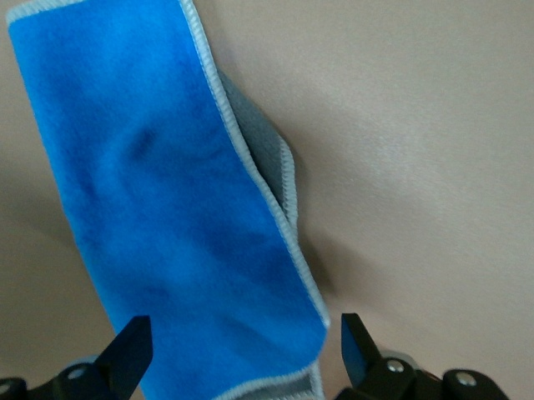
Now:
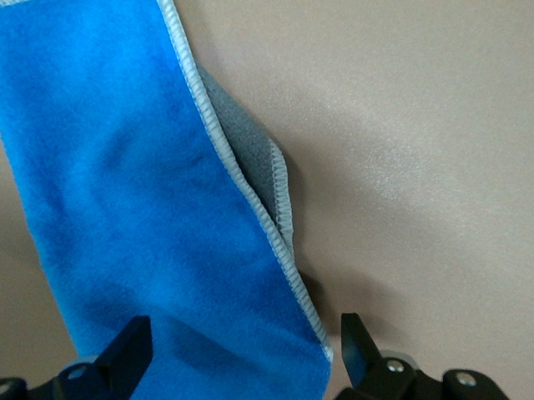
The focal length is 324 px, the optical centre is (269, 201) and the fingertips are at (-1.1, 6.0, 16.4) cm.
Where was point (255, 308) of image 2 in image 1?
[263, 281]
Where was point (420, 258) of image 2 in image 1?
[404, 239]
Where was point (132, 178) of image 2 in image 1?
[156, 167]
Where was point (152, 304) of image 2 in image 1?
[174, 276]
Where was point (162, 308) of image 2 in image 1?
[182, 280]
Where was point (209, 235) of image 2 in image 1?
[224, 218]
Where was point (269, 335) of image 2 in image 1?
[275, 303]
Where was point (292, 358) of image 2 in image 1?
[294, 323]
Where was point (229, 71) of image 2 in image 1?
[244, 74]
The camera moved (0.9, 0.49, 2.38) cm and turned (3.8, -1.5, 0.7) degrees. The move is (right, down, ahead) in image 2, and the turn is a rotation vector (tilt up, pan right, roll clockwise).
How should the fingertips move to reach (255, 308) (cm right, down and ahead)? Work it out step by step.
In image 1: (263, 281)
Lens distortion: small
Corrected for the turn = (263, 281) rotated by (-3.8, 1.5, -0.7) degrees = (273, 304)
Disparity in x = 273 - 255 = 18 px
Pixels from centre = 273 - 269 = 4 px
Depth = (focal length × move right - pixels from centre × move ahead) / disparity = (324 × 0.9 - 4 × 2.38) / 18 = (291.6 - 9.52) / 18 = 282.08 / 18 = 15.7 cm
Right of the camera = (x - centre x) × depth / focal length = (255 - 269) × 15.7 / 324 = -0.7 cm
Down from the camera = (y - centre y) × depth / focal length = (308 - 201) × 15.7 / 324 = 5.2 cm
Offset = (right, down, depth) - fingertips = (-0.7, 5.2, 15.7) - (-1.1, 6.0, 16.4) = (0.4, -0.8, -0.7) cm
Is that point where the fingertips would close? yes
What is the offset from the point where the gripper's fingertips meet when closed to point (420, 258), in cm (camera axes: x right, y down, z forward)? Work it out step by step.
In image 1: (404, 239)
Lens distortion: small
Corrected for the turn = (404, 239) rotated by (-3.8, 1.5, -0.7) degrees = (416, 260)
Disparity in x = 416 - 420 = -4 px, too small to triangulate
Depth by eye ≈ 14.8 cm
Right of the camera = (x - centre x) × depth / focal length = (420 - 269) × 14.8 / 324 = 6.9 cm
Down from the camera = (y - centre y) × depth / focal length = (258 - 201) × 14.8 / 324 = 2.6 cm
Offset = (right, down, depth) - fingertips = (6.9, 2.6, 14.8) - (-1.1, 6.0, 16.4) = (8.0, -3.4, -1.6) cm
Is that point where the fingertips would close? no
